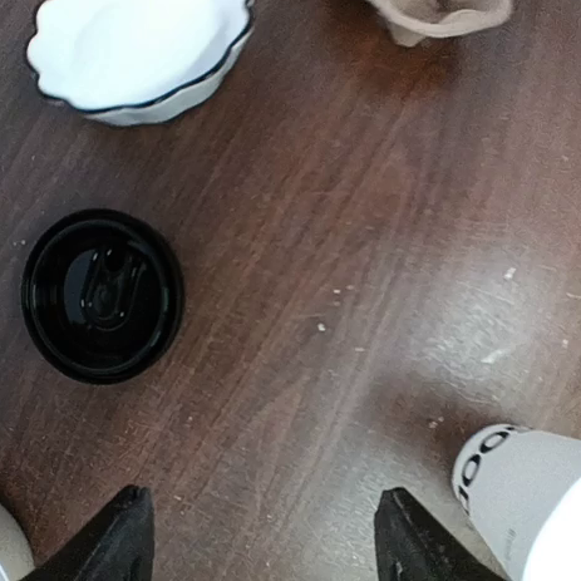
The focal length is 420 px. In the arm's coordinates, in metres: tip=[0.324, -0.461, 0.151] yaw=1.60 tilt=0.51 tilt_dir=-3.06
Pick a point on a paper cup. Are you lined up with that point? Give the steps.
Paper cup: at (557, 505)
Spot straight below the gripper: (271, 408)
Error right in the image ~ 0.110 m
Error up in the image ~ -0.025 m
Image right, in the arm's axes = (cos(yaw), sin(yaw)) = (cos(1.60), sin(1.60)) = (-0.029, 1.000)
Image up, in the arm's axes = (-sin(yaw), cos(yaw)) = (-1.000, -0.029)
Move = error right * image right + error up * image up = 0.110 * (-0.029, 1.000) + (-0.025) * (-1.000, -0.029) = (0.022, 0.111) m
Target = tip + move = (0.324, -0.461) + (0.022, 0.111) = (0.346, -0.350) m
Distance to move = sqrt(0.022**2 + 0.111**2) = 0.113 m
Lined up (within 0.02 m)? 0.113 >= 0.02, so no
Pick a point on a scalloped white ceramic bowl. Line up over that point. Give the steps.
Scalloped white ceramic bowl: at (87, 6)
Spot straight below the gripper: (271, 408)
Error right in the image ~ -0.124 m
Error up in the image ~ 0.255 m
Image right, in the arm's axes = (cos(yaw), sin(yaw)) = (cos(1.60), sin(1.60)) = (-0.029, 1.000)
Image up, in the arm's axes = (-sin(yaw), cos(yaw)) = (-1.000, -0.029)
Move = error right * image right + error up * image up = -0.124 * (-0.029, 1.000) + 0.255 * (-1.000, -0.029) = (-0.251, -0.131) m
Target = tip + move = (0.324, -0.461) + (-0.251, -0.131) = (0.073, -0.592) m
Distance to move = sqrt((-0.251)**2 + (-0.131)**2) = 0.283 m
Lined up before moving (within 0.02 m)? 0.283 >= 0.02, so no
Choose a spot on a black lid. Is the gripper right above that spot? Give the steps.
Black lid: at (103, 276)
Spot straight below the gripper: (271, 408)
Error right in the image ~ -0.091 m
Error up in the image ~ 0.072 m
Image right, in the arm's axes = (cos(yaw), sin(yaw)) = (cos(1.60), sin(1.60)) = (-0.029, 1.000)
Image up, in the arm's axes = (-sin(yaw), cos(yaw)) = (-1.000, -0.029)
Move = error right * image right + error up * image up = -0.091 * (-0.029, 1.000) + 0.072 * (-1.000, -0.029) = (-0.069, -0.093) m
Target = tip + move = (0.324, -0.461) + (-0.069, -0.093) = (0.255, -0.554) m
Distance to move = sqrt((-0.069)**2 + (-0.093)**2) = 0.116 m
Lined up (within 0.02 m)? 0.116 >= 0.02, so no
